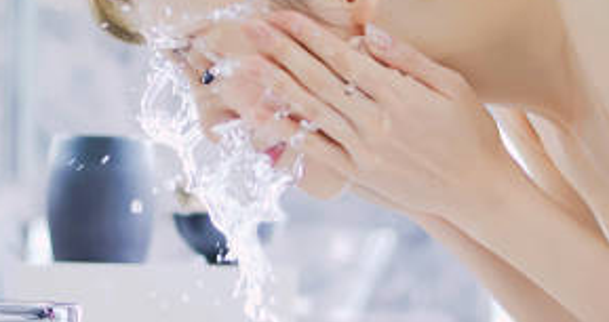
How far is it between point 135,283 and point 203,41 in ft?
1.27

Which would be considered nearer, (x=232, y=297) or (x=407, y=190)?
(x=407, y=190)

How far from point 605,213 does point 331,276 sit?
1236 millimetres

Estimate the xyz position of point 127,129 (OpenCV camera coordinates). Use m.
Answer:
(-0.30, -0.05, 1.98)

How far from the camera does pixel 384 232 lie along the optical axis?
2.42 meters

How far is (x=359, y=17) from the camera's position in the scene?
3.06ft

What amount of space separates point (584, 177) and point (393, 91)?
369 mm

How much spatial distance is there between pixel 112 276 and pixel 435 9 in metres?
0.47

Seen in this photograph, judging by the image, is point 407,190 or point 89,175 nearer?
point 407,190

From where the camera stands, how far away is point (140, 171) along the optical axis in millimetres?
1322

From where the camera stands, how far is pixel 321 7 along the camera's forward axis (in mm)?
923

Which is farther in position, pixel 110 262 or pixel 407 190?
pixel 110 262

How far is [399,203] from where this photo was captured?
945 millimetres

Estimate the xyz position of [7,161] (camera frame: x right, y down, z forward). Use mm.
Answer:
(-466, 0, 1830)

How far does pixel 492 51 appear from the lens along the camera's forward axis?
102 centimetres

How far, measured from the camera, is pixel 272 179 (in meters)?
1.05

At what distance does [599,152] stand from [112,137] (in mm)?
548

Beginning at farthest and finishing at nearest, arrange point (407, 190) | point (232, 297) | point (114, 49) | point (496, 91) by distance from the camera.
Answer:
point (114, 49) > point (232, 297) > point (496, 91) > point (407, 190)

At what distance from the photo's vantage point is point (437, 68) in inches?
35.4

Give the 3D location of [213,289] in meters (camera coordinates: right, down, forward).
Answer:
(-0.10, 0.14, 1.24)

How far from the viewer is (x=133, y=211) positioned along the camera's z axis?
4.30 ft

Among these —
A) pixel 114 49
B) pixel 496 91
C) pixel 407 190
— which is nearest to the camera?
pixel 407 190

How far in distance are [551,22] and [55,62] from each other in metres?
1.21
